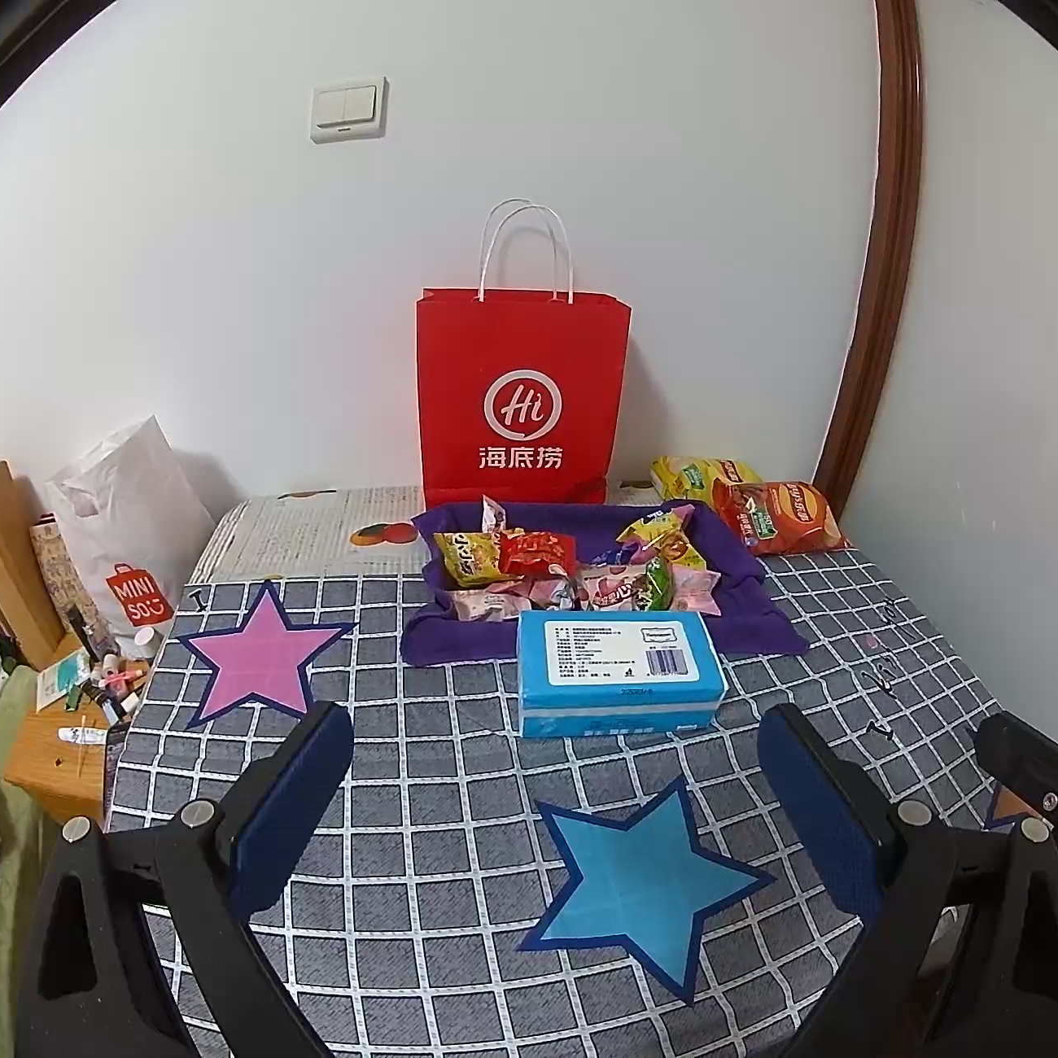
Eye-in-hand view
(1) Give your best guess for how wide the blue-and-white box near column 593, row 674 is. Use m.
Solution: 0.099 m
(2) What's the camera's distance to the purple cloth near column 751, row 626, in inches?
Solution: 17.8 in
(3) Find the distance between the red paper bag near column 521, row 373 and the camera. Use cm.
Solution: 50.3 cm
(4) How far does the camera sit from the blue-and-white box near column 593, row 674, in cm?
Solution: 35.9 cm
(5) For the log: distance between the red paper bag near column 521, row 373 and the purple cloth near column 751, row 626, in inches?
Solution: 13.7 in
